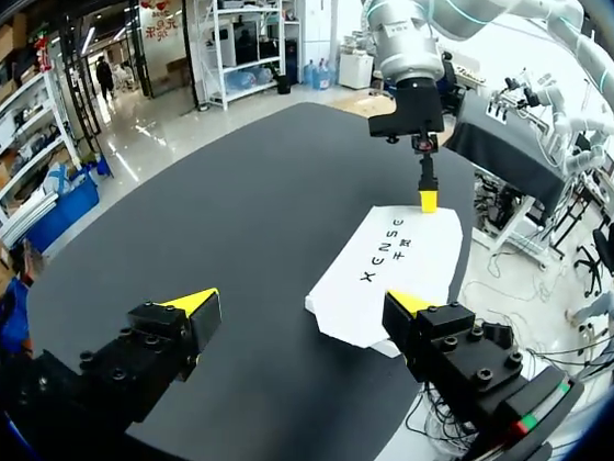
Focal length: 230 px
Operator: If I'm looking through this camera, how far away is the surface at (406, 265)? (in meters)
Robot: roughly 0.26 m
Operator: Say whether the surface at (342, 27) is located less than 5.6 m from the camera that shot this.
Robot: yes
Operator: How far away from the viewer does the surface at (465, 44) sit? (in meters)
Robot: roughly 2.40 m
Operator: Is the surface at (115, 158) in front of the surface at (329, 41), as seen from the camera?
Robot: yes
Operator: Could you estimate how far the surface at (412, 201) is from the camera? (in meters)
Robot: roughly 0.45 m
